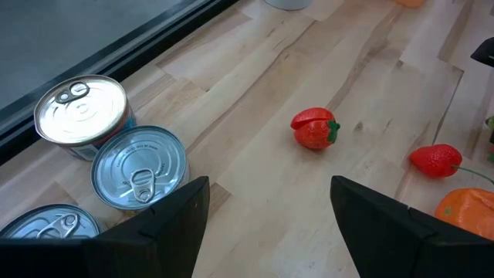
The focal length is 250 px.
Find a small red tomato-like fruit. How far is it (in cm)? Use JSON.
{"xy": [318, 113], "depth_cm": 26.5}
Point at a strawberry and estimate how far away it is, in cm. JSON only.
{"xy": [434, 158], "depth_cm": 25.9}
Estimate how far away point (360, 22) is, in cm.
41.5
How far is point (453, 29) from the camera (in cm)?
41.9
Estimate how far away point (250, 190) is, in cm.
25.9
